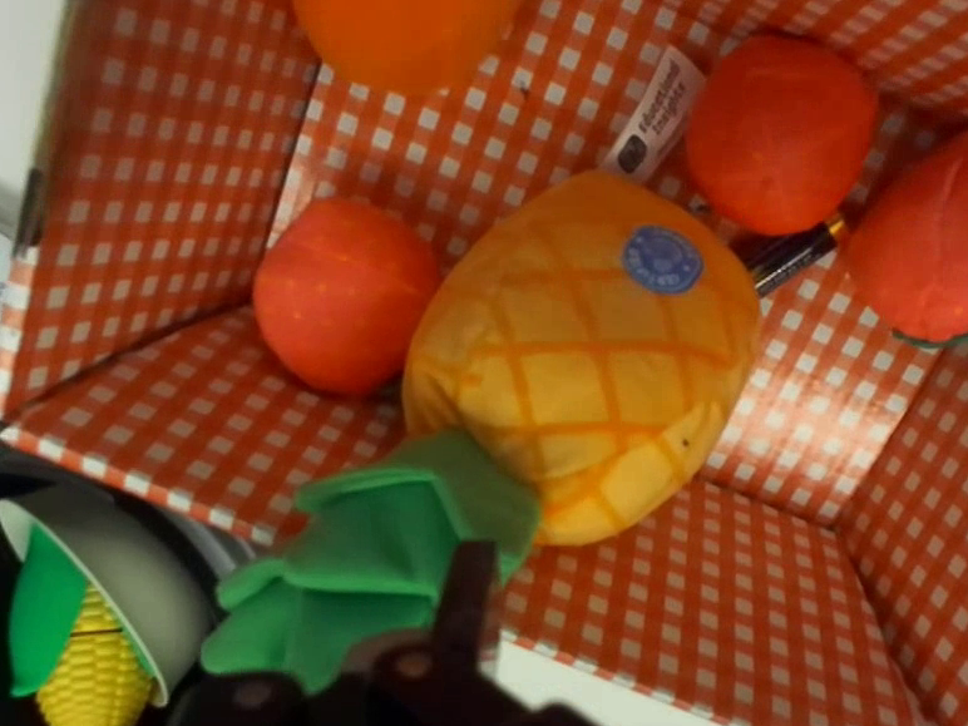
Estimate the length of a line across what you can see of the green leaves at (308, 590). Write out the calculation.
True size ≈ 7.5 cm
Opposite edges: (201, 654), (508, 474)
Size in the image = sqrt((508 - 201)^2 + (654 - 474)^2) = 356 px
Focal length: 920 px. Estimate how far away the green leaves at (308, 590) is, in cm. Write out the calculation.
Depth = focal length * true size / size in the image = 920 * 7.5 / 356 = 19.4 cm
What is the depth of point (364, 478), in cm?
19.9
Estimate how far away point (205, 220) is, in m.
0.25
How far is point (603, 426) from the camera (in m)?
0.21
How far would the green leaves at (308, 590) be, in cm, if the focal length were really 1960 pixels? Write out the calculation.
Depth = focal length * true size / size in the image = 1960 * 7.5 / 356 = 41.3 cm
